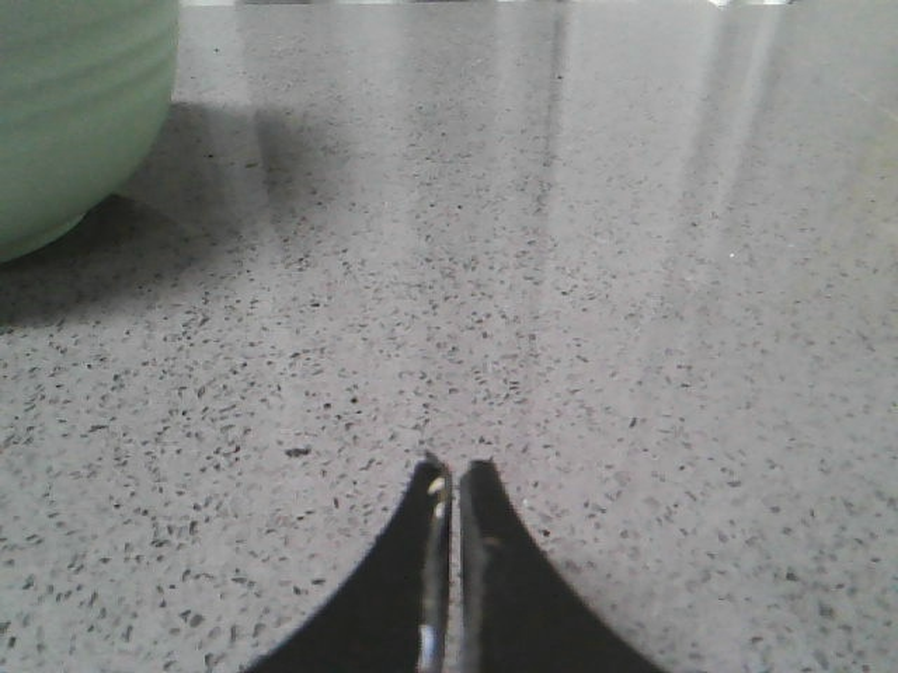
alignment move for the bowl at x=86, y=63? 4.1 in to the left and 2.8 in up.
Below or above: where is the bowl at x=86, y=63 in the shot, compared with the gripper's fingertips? Above.
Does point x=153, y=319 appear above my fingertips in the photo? Yes.
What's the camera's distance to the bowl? 7.7 in.
